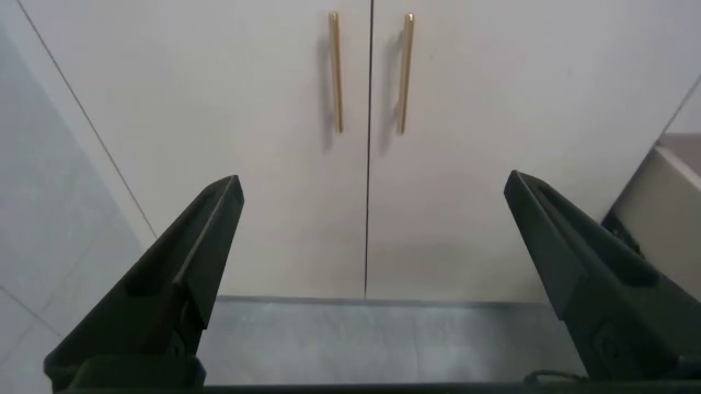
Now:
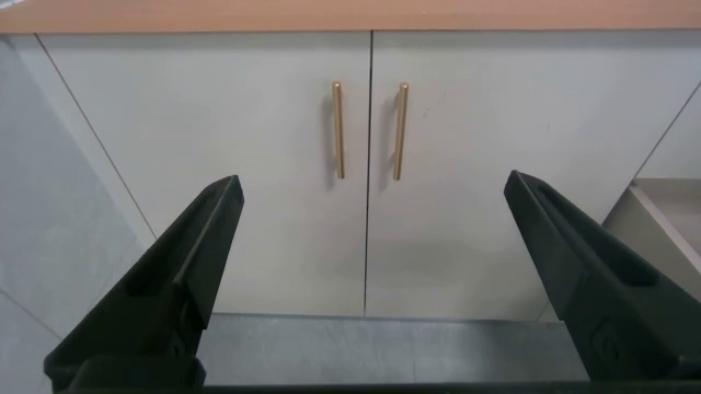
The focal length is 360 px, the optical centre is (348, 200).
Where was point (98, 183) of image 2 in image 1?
[75, 145]
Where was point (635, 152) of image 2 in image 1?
[665, 102]
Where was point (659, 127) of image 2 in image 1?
[695, 70]
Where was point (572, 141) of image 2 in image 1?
[595, 89]
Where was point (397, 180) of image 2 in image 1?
[400, 134]
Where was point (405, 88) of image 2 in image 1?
[411, 20]
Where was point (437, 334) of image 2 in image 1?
[442, 320]
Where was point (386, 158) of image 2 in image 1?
[388, 110]
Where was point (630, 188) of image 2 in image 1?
[656, 148]
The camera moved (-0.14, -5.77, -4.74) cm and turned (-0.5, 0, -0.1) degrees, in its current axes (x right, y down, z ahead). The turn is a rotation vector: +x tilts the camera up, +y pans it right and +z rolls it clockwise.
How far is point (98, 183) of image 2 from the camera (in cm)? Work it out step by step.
In image 1: (75, 145)
Lens distortion: small
Corrected for the turn = (75, 145) rotated by (0.5, 0, 0.1) degrees = (75, 141)
Shift in y = 141 − 183 = -42 px
Pixels from centre = 141 − 200 = -59 px
Depth = (focal length × move down − pixels from centre × move ahead) ÷ shift = (360 × (-5.77) − (-59) × (-4.74)) ÷ (-42) = (-2077.2 − 279.66) ÷ (-42) = -2356.86 ÷ (-42) = 56.1 cm
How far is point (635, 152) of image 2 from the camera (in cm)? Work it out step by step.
In image 1: (665, 102)
Lens distortion: small
Corrected for the turn = (665, 102) rotated by (0.5, 0, 0.1) degrees = (666, 99)
Shift in y = 99 − 152 = -53 px
Pixels from centre = 99 − 200 = -101 px
Depth = (focal length × move down − pixels from centre × move ahead) ÷ shift = (360 × (-5.77) − (-101) × (-4.74)) ÷ (-53) = (-2077.2 − 478.74) ÷ (-53) = -2555.94 ÷ (-53) = 48.2 cm
